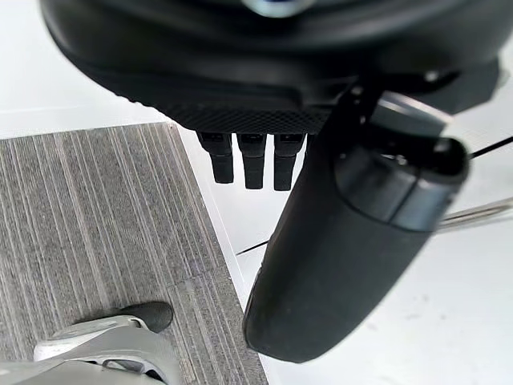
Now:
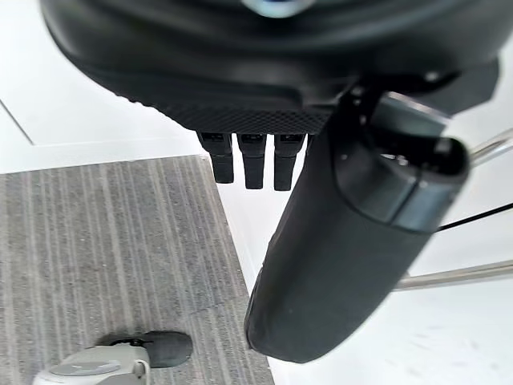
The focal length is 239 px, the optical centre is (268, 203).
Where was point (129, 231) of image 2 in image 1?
[94, 206]
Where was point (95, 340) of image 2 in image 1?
[69, 317]
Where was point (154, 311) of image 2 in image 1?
[129, 286]
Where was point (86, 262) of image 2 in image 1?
[50, 240]
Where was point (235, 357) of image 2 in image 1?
[215, 324]
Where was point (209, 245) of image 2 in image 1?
[183, 218]
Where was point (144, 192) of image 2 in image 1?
[108, 164]
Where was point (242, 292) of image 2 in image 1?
[219, 263]
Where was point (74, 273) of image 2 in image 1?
[39, 252]
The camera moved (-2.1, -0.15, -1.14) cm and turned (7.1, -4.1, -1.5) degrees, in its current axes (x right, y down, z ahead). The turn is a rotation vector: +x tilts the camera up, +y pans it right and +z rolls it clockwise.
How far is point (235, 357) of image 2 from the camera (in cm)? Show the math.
Match in image 1: (215, 324)
Lens distortion: small
Corrected for the turn = (215, 324) rotated by (-7.1, 4.1, 1.5) degrees = (226, 360)
Parallax in x = 226 - 235 = -9 px, too small to triangulate
Depth by eye ≈ 57.0 cm
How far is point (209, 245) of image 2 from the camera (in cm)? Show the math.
Match in image 1: (183, 218)
Lens distortion: small
Corrected for the turn = (183, 218) rotated by (-7.1, 4.1, 1.5) degrees = (200, 245)
Parallax in x = 200 - 209 = -9 px, too small to triangulate
Depth by eye ≈ 64.9 cm
